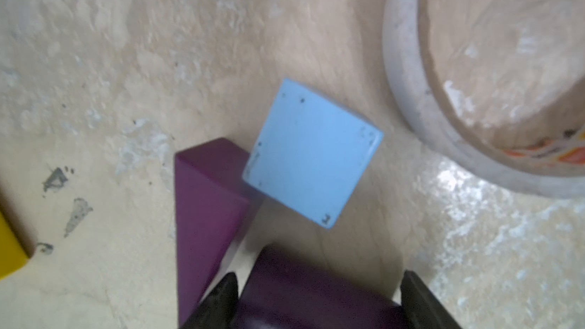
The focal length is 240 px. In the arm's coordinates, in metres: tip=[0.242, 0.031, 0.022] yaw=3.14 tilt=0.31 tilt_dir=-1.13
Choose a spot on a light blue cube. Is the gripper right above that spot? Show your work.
Light blue cube: pixel (311, 150)
Where the gripper would land: (321, 291)
Gap right in the picture ≈ 0.000 m
Gap up in the picture ≈ 0.056 m
Picture right, in the arm's axes = (cos(yaw), sin(yaw)) = (cos(3.14), sin(3.14)) = (-1.000, 0.002)
Picture up, in the arm's axes = (-sin(yaw), cos(yaw)) = (-0.002, -1.000)
Move = gap right × picture right + gap up × picture up = 0.000 × (-1.000, 0.002) + 0.056 × (-0.002, -1.000) = (0.000, -0.056) m
Goal = tip + move = (0.242, 0.031) + (0.000, -0.056) = (0.242, -0.025) m
Length of the move = √(0.000² + (-0.056)²) = 0.056 m
Lined up (within 0.02 m)? 0.056 ≥ 0.02, so no
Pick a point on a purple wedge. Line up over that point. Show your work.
Purple wedge: pixel (204, 209)
Where the gripper would land: (321, 291)
Gap right in the picture ≈ -0.033 m
Gap up in the picture ≈ 0.039 m
Picture right, in the arm's axes = (cos(yaw), sin(yaw)) = (cos(3.14), sin(3.14)) = (-1.000, 0.002)
Picture up, in the arm's axes = (-sin(yaw), cos(yaw)) = (-0.002, -1.000)
Move = gap right × picture right + gap up × picture up = -0.033 × (-1.000, 0.002) + 0.039 × (-0.002, -1.000) = (0.033, -0.039) m
Goal = tip + move = (0.242, 0.031) + (0.033, -0.039) = (0.275, -0.008) m
Length of the move = √(0.033² + (-0.039)²) = 0.051 m
Lined up to begin with (within 0.02 m)? 0.051 ≥ 0.02, so no
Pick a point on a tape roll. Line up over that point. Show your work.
Tape roll: pixel (534, 73)
Where the gripper would land: (321, 291)
Gap right in the picture ≈ 0.070 m
Gap up in the picture ≈ 0.077 m
Picture right, in the arm's axes = (cos(yaw), sin(yaw)) = (cos(3.14), sin(3.14)) = (-1.000, 0.002)
Picture up, in the arm's axes = (-sin(yaw), cos(yaw)) = (-0.002, -1.000)
Move = gap right × picture right + gap up × picture up = 0.070 × (-1.000, 0.002) + 0.077 × (-0.002, -1.000) = (-0.070, -0.077) m
Goal = tip + move = (0.242, 0.031) + (-0.070, -0.077) = (0.172, -0.046) m
Length of the move = √((-0.070)² + (-0.077)²) = 0.104 m
Lined up to begin with (within 0.02 m)? 0.104 ≥ 0.02, so no
